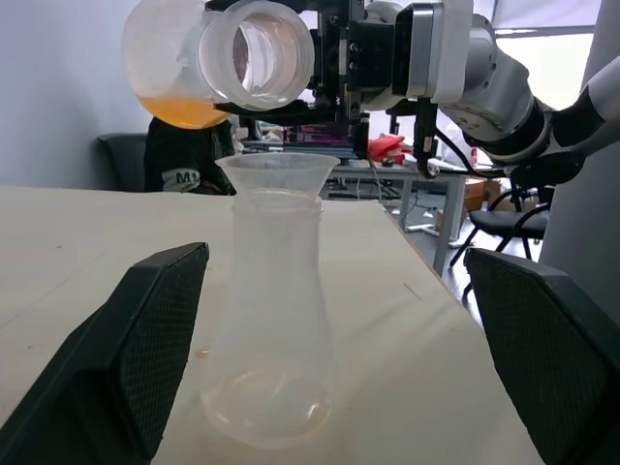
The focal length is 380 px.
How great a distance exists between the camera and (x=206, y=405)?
0.684ft

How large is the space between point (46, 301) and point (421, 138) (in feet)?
1.08

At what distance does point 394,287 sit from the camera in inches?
14.97

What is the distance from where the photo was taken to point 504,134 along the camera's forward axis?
12.71 inches

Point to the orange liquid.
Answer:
[185,108]

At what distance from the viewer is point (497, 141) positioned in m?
0.34

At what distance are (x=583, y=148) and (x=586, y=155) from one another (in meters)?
0.01

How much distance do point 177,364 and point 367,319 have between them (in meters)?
0.26

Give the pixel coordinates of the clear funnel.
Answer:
(275,173)

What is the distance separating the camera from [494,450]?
187mm

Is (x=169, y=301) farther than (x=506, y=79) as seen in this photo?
No

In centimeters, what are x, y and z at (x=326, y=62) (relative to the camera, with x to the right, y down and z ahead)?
(1.0, -9.3, 20.7)

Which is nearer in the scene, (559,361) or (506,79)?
(559,361)

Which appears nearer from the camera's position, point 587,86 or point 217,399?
point 217,399

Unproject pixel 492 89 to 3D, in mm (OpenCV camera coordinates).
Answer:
(138, -109, 285)

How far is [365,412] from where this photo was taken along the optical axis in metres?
0.21

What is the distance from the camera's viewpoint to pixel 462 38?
0.20 meters

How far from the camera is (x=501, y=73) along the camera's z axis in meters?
0.28

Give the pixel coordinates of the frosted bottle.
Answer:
(275,320)
